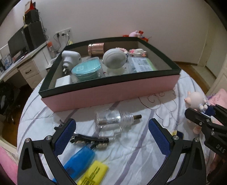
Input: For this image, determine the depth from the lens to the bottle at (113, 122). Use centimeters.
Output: About 12.4cm from the camera.
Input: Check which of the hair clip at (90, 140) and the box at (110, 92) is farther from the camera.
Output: The box is the farther one.
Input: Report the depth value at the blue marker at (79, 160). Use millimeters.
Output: Depth: 83mm.
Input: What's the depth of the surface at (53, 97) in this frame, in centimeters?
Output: 12.0cm, roughly.
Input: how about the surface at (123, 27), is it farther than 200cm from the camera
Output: no
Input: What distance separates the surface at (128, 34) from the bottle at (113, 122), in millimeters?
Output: Around 1361mm, point to point.
